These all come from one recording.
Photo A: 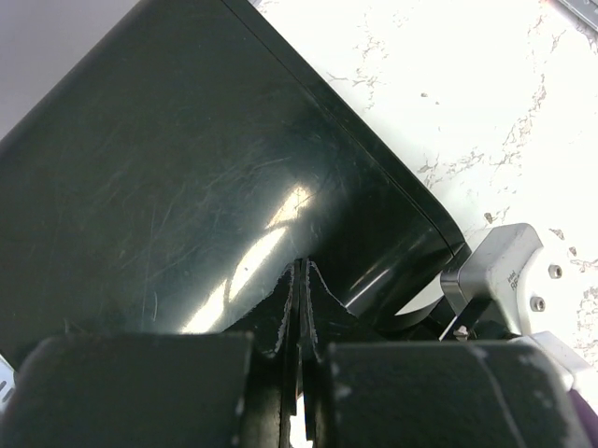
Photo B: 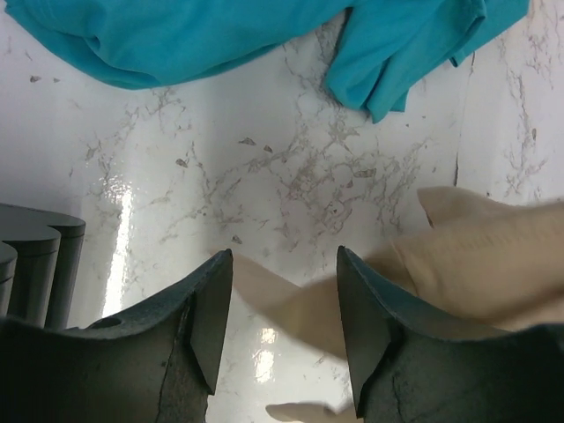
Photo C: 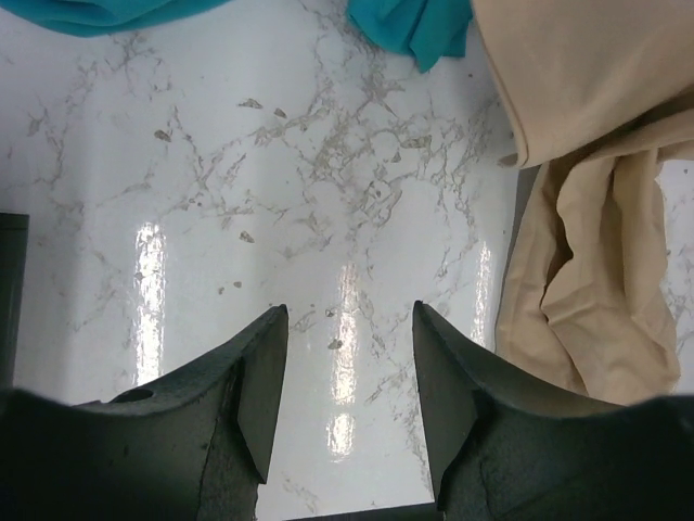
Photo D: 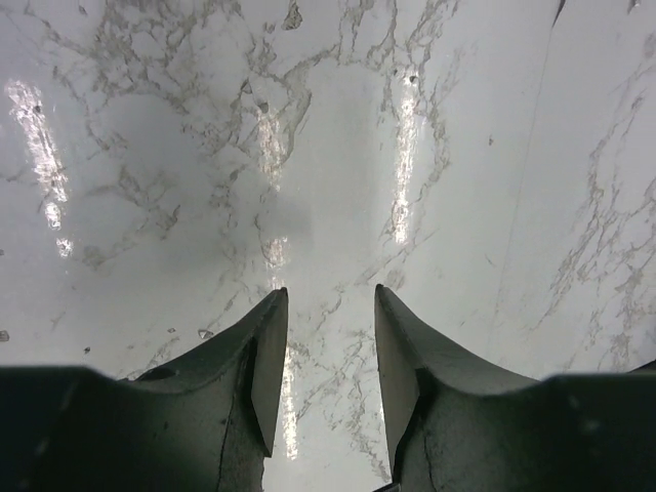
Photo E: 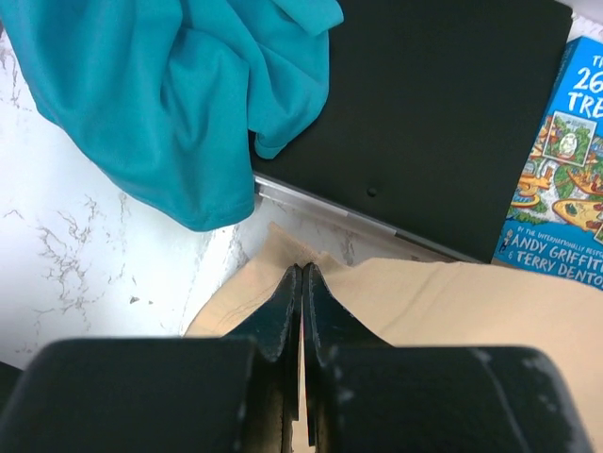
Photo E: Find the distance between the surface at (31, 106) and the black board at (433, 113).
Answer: 33.5 centimeters
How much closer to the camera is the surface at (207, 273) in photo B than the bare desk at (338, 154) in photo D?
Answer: 5.5 centimeters
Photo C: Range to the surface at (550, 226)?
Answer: 35.1 centimeters
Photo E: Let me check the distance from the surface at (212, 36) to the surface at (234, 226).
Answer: 14.9 centimeters
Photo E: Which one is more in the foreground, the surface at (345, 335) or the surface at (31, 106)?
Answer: the surface at (345, 335)
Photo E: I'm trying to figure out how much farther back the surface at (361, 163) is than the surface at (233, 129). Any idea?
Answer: 4.1 centimeters
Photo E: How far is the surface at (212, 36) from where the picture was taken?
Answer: 24.3 centimeters
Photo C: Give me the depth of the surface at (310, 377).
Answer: 32.2 centimeters
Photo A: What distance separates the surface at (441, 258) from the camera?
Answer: 16.5 centimeters
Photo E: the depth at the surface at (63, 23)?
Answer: 21.0 centimeters
